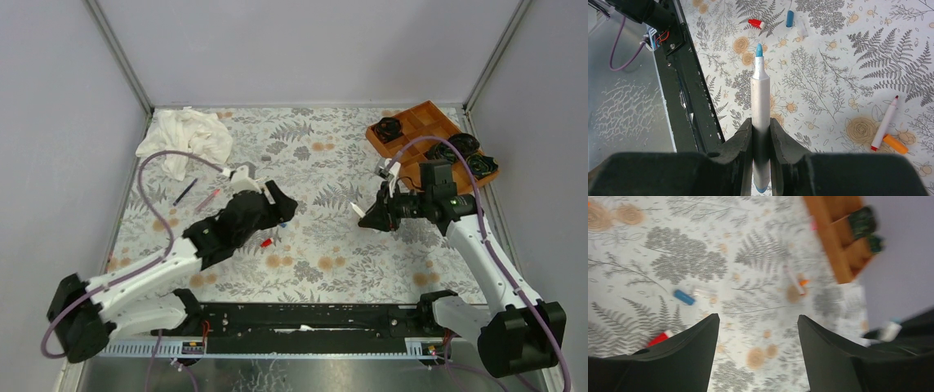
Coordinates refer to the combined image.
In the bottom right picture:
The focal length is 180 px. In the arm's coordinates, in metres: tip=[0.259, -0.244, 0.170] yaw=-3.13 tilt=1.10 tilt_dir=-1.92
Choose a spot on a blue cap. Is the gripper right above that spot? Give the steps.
Blue cap: pixel (684, 296)
Where the gripper would land: (701, 316)
Offset right in the image: about -0.029 m
Offset up in the image: about 0.031 m
Image right, in the arm's axes = (cos(yaw), sin(yaw)) = (cos(-3.13), sin(-3.13)) = (-1.000, -0.012)
Image up, in the arm's axes = (-sin(yaw), cos(yaw)) = (0.012, -1.000)
Move = offset right * image right + offset up * image up = -0.029 * (-1.000, -0.012) + 0.031 * (0.012, -1.000) = (0.029, -0.031) m
Goal = tip + move = (0.259, -0.244) + (0.029, -0.031) = (0.288, -0.275) m
Length of the move = sqrt(0.029^2 + (-0.031)^2) = 0.042 m
Lined up (within 0.02 m)? 0.042 >= 0.02, so no
